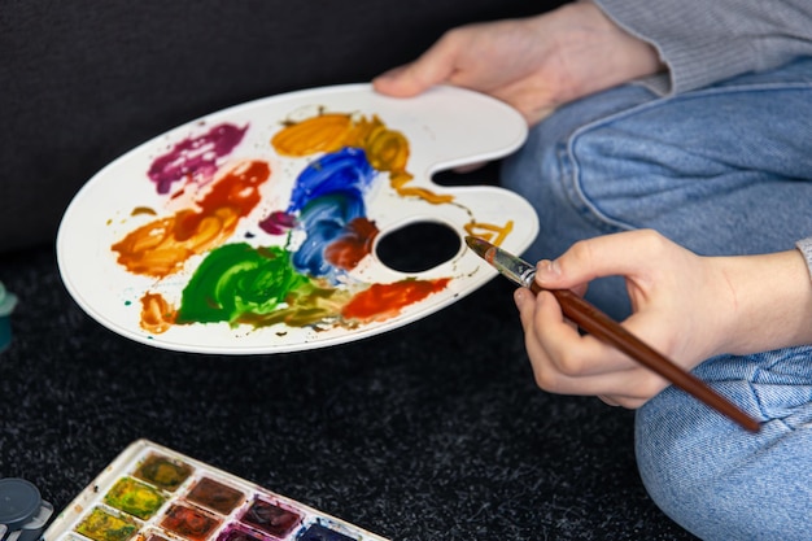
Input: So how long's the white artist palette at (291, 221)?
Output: 30.8 centimeters
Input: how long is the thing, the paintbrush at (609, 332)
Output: 18.2 centimeters
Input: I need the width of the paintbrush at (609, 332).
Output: 1.2 centimeters
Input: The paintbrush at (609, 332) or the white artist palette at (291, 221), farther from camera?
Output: the white artist palette
